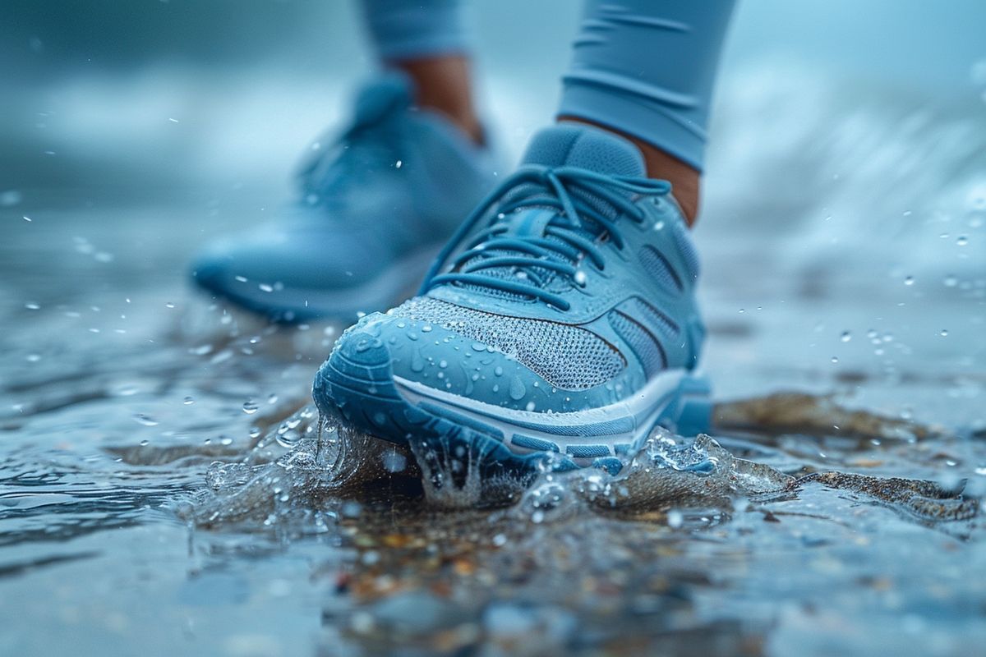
Q: Report the depth value at the white midsole at (571, 420).
(A) 619 mm (B) 318 mm (C) 1208 mm
A: (A) 619 mm
Q: In the actual world, point (616, 180) is how far from the white midsole at (571, 420)?
(A) 129 mm (B) 241 mm
A: (A) 129 mm
Q: Depth reading at the shoe laces at (555, 236)?
(A) 675 mm (B) 984 mm
A: (A) 675 mm
Q: At what distance from the camera does the rubber outsole at (490, 431) appear?
(A) 322 mm (B) 593 mm
A: (B) 593 mm
